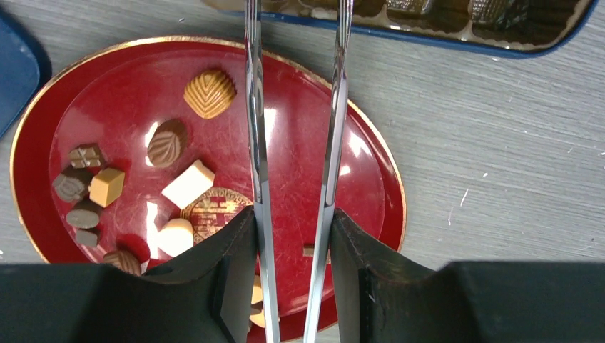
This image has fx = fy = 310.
Please estimate how far the red plate at (x=114, y=96) lies from the chocolate at (x=209, y=93).
=> Looks like 7 cm.
Which sits further from the lens, the box at (x=442, y=33) or the spot at (x=92, y=202)?
=> The spot at (x=92, y=202) lies farther out.
Judge whether the chocolate at (x=209, y=93) lies more than 10 cm away from the camera. Answer yes or no.
=> yes
If I'm looking through this camera, how far away is the red plate at (x=114, y=96)?
=> Somewhere near 21 cm.
How far does the spot at (x=21, y=16) lie from the point of view of this shot?
=> 19 cm from the camera.
Estimate the camera's range to the spot at (x=231, y=38).
=> The spot at (x=231, y=38) sits about 20 cm away.
Tell me how far into the scene the spot at (x=199, y=179) sits, measured from the camera.
=> Close to 23 cm.
How far from the camera would you say the spot at (x=212, y=174) is?
=> Around 24 cm.
